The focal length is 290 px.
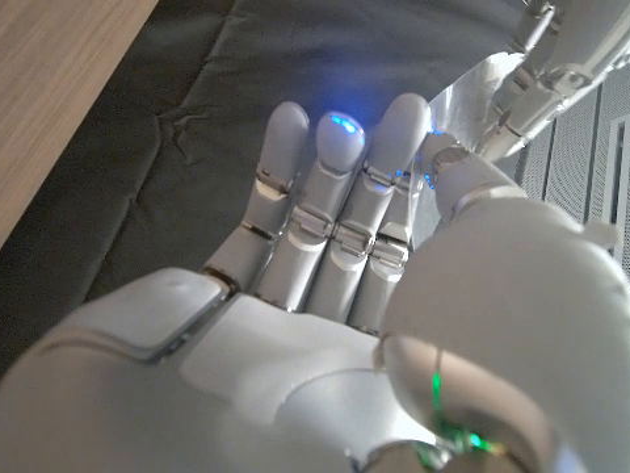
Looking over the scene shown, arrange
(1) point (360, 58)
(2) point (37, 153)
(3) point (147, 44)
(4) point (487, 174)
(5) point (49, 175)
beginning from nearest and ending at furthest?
(4) point (487, 174) < (2) point (37, 153) < (5) point (49, 175) < (3) point (147, 44) < (1) point (360, 58)

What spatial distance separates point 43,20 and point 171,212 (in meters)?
0.217

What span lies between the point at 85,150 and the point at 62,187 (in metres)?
0.053

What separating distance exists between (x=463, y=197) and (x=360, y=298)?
0.178 feet

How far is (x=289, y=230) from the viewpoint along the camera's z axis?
109 millimetres

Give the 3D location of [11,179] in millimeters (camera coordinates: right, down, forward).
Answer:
(-295, -51, 328)

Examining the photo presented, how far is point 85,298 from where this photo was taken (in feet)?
1.310

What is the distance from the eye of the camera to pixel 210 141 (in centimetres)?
48.5

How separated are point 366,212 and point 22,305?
0.454 meters

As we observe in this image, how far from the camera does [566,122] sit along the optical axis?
1436mm

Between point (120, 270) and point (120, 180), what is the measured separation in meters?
0.113

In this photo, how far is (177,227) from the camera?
447mm

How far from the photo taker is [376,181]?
0.104 m

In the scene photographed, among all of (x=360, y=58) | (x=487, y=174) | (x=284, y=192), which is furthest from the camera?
(x=360, y=58)

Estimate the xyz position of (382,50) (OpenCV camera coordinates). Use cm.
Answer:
(14.5, -36.1, 61.2)

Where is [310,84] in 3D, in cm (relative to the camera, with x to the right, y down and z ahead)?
(-0.5, -26.1, 55.9)

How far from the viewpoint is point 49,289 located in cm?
38.9

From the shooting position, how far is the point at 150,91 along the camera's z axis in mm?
471

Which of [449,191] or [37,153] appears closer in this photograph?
[449,191]

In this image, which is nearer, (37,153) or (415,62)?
(37,153)

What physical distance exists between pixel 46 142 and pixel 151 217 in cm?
12.4

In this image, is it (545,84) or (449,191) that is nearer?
(449,191)

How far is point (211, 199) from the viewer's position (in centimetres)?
46.9
